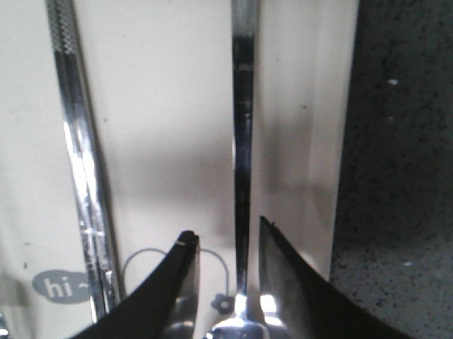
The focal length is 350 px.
The spoon at (239, 326): how far in front of the fingers, along the direction the hand points?
2.3 cm.
From the wrist camera view, is the slim shiny steel handle at (79, 133) on the gripper's left side?
Yes.
how far forward along the tool axis is the slim shiny steel handle at (79, 133) relative to the finger tips
3.3 cm.
Before approaching the spoon at (239, 326), how far must I move horizontally and vertically to be lined up?
0.4 cm to the right; 5.3 cm down.
Based on the wrist camera, what up or down move of the end effector aligns it with the slim shiny steel handle at (79, 133)?
3.3 cm up.
